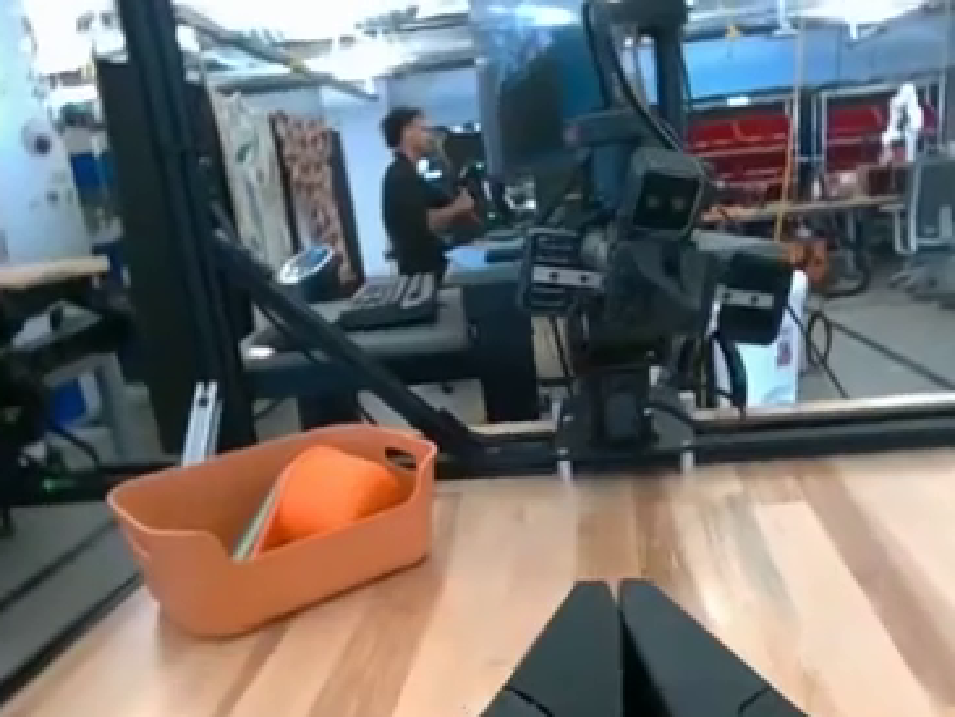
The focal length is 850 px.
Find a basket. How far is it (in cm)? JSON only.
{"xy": [187, 508], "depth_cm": 61.3}
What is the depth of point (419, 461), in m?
0.63
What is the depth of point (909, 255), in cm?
487.6
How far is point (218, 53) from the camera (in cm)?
448.7
